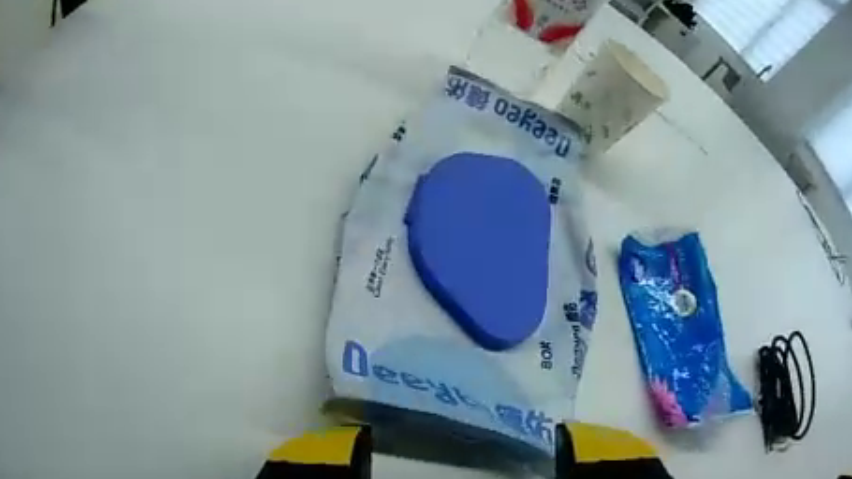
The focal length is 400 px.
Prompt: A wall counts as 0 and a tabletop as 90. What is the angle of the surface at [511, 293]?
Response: 88 deg.

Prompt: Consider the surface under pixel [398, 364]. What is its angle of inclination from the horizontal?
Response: 31 deg.

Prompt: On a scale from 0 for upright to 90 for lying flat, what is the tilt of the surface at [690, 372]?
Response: 65 deg.

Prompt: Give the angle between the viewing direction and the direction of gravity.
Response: 40 deg.

